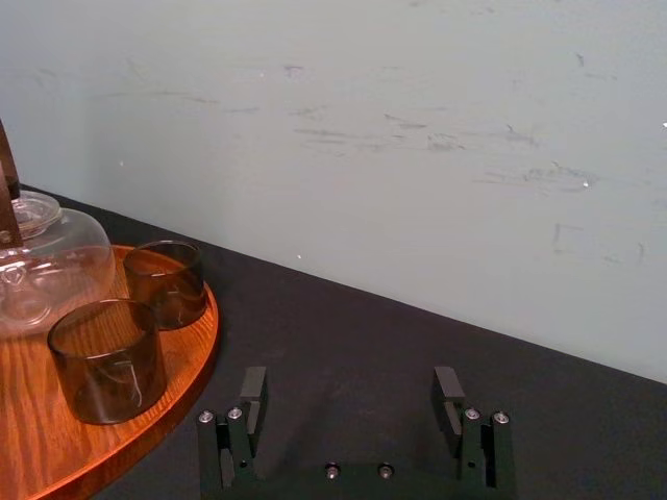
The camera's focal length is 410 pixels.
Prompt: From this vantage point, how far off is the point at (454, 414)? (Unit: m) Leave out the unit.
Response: 0.156

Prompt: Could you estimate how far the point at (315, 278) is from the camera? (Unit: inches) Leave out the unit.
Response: 18.4

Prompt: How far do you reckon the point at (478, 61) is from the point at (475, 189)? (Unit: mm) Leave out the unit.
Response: 105

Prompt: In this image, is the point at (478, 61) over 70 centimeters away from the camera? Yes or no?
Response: no

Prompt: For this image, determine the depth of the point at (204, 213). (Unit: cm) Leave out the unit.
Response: 53.5

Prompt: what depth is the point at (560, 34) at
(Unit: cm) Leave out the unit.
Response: 30.1

